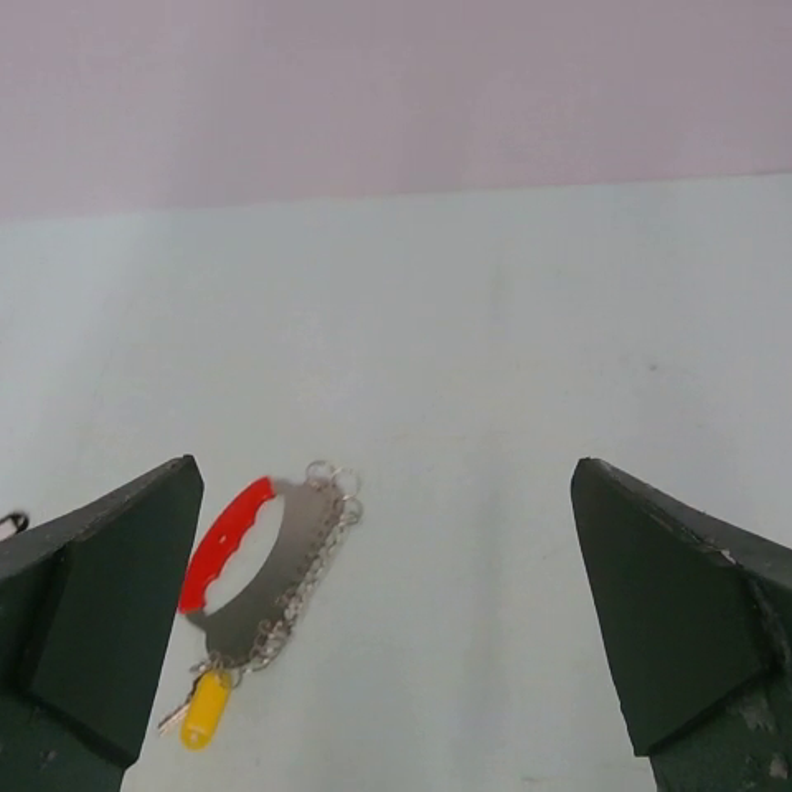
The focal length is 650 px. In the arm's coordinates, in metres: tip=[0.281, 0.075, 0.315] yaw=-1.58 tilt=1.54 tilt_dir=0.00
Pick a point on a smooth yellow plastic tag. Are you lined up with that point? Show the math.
Smooth yellow plastic tag: at (215, 683)
Where the gripper would land, going straight down: (481, 729)
Offset right in the image ≈ -0.172 m
Offset up in the image ≈ 0.032 m
Image right, in the arm's axes = (cos(yaw), sin(yaw)) = (cos(-1.58), sin(-1.58)) = (-0.009, -1.000)
Image up, in the arm's axes = (-sin(yaw), cos(yaw)) = (1.000, -0.009)
Move = offset right * image right + offset up * image up = -0.172 * (-0.009, -1.000) + 0.032 * (1.000, -0.009) = (0.034, 0.172) m
Goal = tip + move = (0.281, 0.075) + (0.034, 0.172) = (0.315, 0.247) m
Length of the move = sqrt(0.034^2 + 0.172^2) = 0.175 m
Lined up (within 0.02 m)? 0.175 >= 0.02, so no
